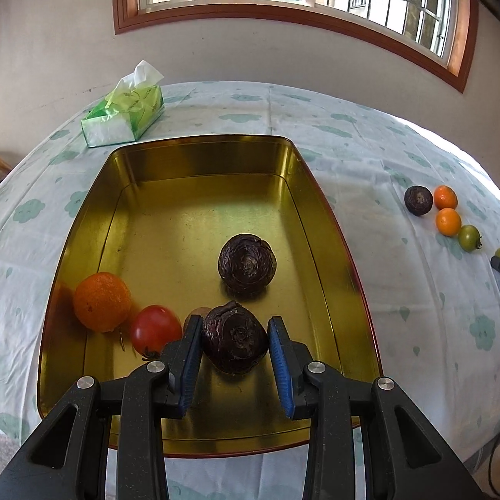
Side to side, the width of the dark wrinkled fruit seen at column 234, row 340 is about 3.3 cm.
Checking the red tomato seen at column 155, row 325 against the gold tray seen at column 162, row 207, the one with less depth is the red tomato.
